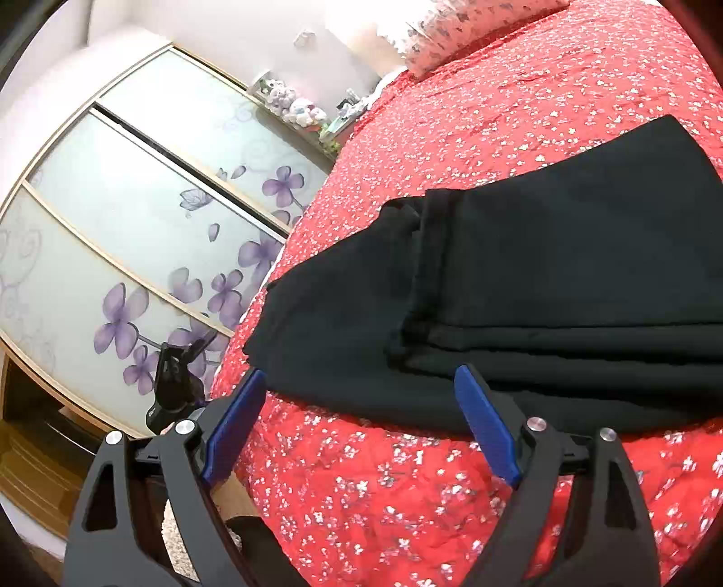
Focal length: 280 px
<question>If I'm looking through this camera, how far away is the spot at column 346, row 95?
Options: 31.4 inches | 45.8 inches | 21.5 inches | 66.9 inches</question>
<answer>66.9 inches</answer>
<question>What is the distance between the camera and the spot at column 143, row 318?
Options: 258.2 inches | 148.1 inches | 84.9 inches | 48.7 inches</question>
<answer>48.7 inches</answer>
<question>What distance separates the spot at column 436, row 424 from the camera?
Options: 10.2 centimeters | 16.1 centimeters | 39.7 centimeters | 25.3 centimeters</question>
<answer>16.1 centimeters</answer>
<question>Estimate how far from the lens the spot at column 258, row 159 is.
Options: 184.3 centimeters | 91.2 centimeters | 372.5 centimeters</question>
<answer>184.3 centimeters</answer>
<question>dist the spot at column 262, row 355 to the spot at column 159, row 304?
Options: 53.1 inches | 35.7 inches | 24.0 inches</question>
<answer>53.1 inches</answer>
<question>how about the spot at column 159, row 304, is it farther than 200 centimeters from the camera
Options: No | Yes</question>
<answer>No</answer>
